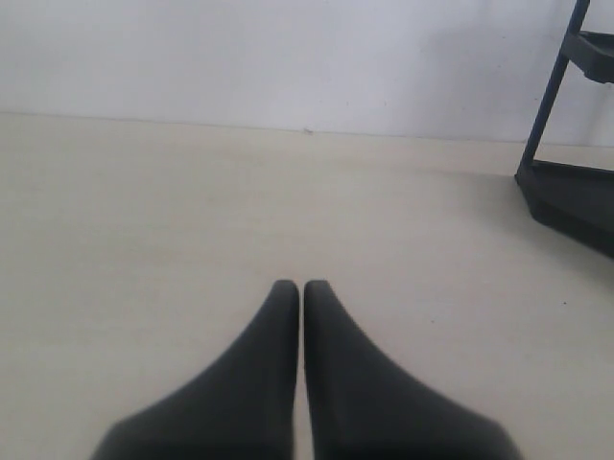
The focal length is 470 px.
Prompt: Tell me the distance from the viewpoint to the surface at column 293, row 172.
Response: I'd say 0.583 m.

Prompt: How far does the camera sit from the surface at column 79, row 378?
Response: Looks like 0.321 m.

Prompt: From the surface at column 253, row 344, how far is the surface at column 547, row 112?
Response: About 0.549 m, straight-line.

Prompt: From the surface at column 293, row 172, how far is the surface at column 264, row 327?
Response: About 0.499 m apart.

